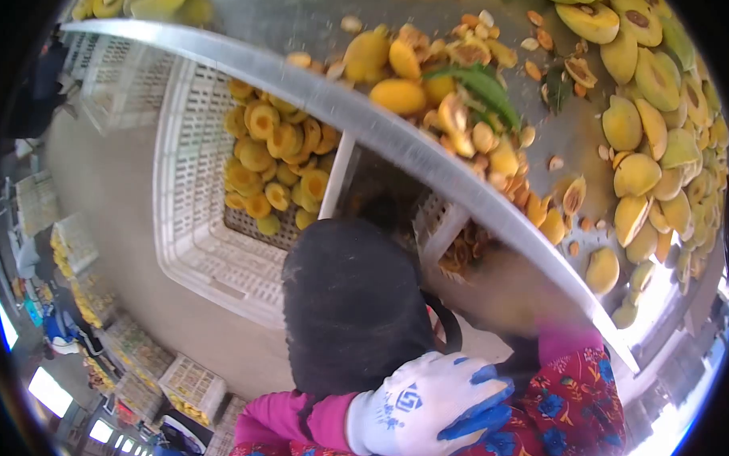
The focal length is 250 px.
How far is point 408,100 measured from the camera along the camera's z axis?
14.2 cm

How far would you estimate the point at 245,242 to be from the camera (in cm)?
62.3

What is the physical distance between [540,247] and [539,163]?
0.262 ft

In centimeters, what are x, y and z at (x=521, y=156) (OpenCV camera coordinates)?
(12.6, -5.8, 16.3)

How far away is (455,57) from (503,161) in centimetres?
8.4

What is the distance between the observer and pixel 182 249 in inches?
18.22

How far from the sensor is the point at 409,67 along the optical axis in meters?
0.13

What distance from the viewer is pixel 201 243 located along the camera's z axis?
54.2 centimetres

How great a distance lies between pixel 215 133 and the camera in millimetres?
464

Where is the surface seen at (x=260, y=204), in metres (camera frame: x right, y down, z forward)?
(-0.271, -0.060, 0.598)

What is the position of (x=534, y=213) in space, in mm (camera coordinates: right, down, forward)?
(134, -12, 160)

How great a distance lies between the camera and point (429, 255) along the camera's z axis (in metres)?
0.35

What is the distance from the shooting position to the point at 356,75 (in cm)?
15.1

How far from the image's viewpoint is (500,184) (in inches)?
5.85
